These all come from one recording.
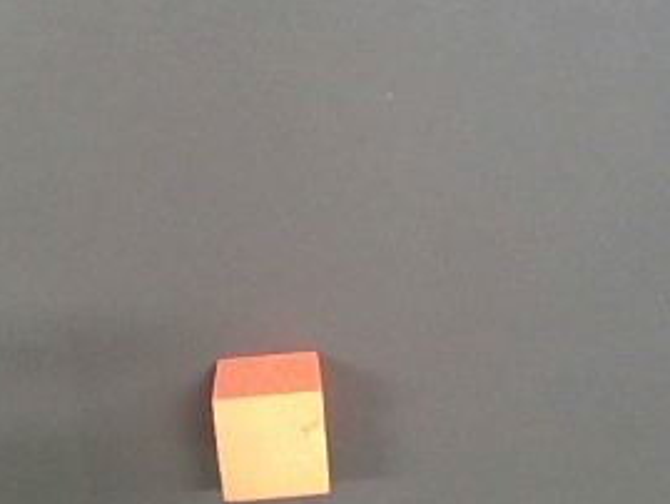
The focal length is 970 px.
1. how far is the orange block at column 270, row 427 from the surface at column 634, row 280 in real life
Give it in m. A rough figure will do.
Somewhere around 0.23 m.
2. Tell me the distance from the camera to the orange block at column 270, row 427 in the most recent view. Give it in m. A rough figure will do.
About 0.52 m.
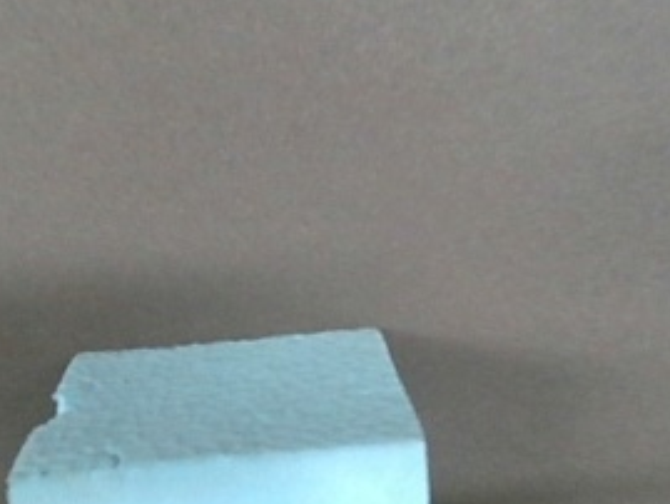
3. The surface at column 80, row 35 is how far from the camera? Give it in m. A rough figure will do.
Around 0.16 m.
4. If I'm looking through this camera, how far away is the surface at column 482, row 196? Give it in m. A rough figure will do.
0.17 m or so.
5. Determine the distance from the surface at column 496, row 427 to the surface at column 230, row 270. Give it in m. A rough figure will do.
Roughly 0.06 m.
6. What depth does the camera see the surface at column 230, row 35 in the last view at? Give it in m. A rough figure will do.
Its depth is about 0.16 m.
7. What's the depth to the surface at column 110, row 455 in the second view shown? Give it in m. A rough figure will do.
Roughly 0.13 m.
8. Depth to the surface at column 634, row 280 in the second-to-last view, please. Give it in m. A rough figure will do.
It's roughly 0.57 m from the lens.
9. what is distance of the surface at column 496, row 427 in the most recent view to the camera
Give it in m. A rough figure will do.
Roughly 0.18 m.
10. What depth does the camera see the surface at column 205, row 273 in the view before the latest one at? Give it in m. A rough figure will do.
0.55 m or so.
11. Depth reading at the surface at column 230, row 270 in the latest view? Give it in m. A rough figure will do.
The surface at column 230, row 270 in the latest view sits about 0.17 m away.
